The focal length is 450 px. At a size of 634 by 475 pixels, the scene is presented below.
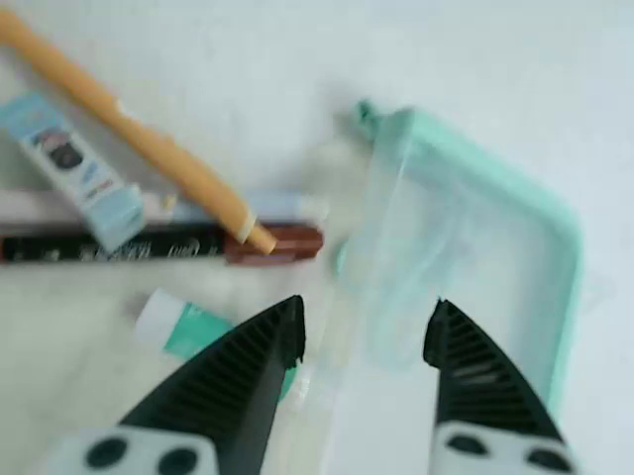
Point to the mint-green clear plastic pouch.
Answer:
(475, 238)

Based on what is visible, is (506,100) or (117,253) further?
(506,100)

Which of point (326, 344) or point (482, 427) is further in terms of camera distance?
point (326, 344)

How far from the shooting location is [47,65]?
16.0cm

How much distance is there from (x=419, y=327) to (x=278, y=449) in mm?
78

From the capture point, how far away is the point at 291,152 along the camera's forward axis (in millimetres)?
191

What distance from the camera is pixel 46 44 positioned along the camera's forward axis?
0.524 ft

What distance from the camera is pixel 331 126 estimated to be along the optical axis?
197 mm

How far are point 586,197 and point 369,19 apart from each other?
0.466ft

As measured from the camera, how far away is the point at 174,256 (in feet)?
0.544

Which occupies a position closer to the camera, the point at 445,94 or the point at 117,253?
the point at 117,253

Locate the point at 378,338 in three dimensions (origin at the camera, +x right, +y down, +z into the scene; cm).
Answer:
(2.3, 4.4, 19.4)

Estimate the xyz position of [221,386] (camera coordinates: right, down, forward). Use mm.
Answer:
(-22, 31, 94)

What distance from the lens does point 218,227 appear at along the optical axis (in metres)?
0.170

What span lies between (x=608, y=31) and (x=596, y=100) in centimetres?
4.2

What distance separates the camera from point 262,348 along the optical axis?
112 millimetres

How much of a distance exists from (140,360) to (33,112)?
0.094m

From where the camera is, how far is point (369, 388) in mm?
191
